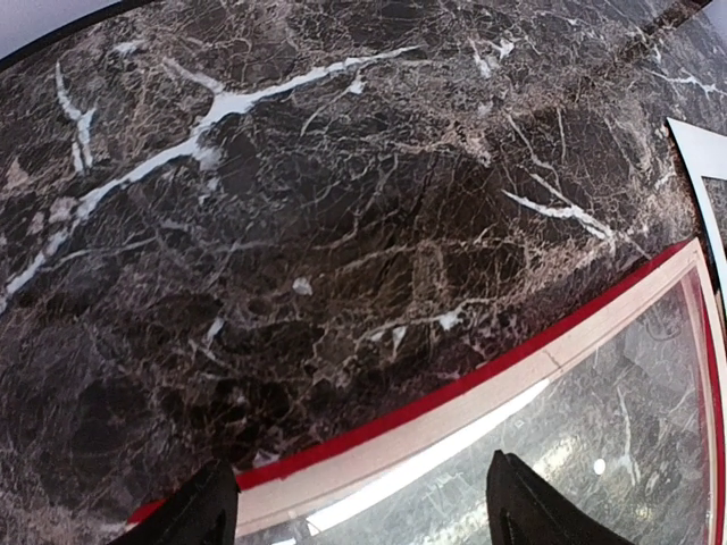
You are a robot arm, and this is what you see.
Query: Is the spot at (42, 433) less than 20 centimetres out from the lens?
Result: Yes.
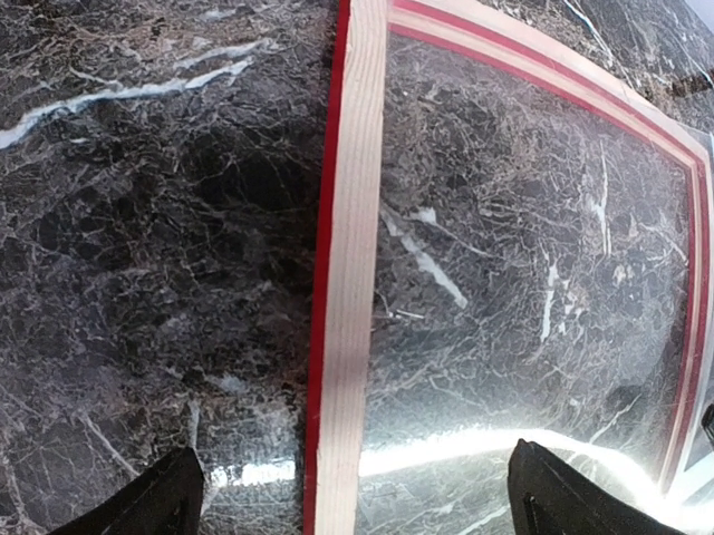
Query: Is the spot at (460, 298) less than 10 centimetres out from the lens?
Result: No.
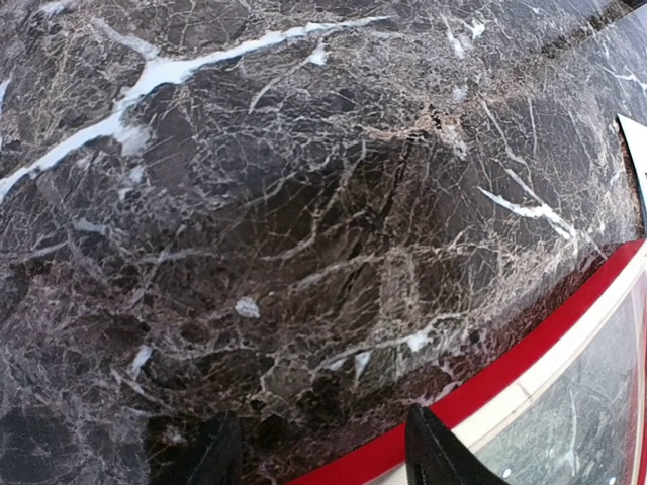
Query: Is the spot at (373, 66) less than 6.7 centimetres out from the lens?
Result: No.
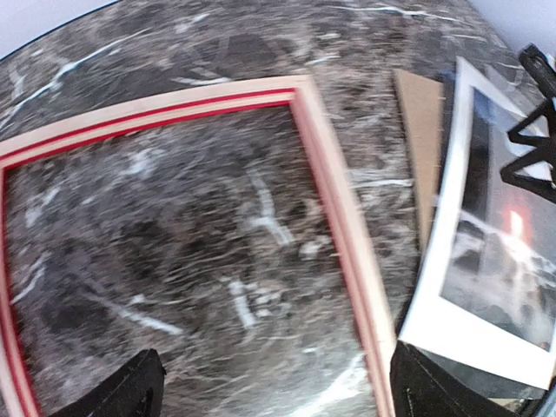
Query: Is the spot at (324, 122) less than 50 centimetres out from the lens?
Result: Yes.
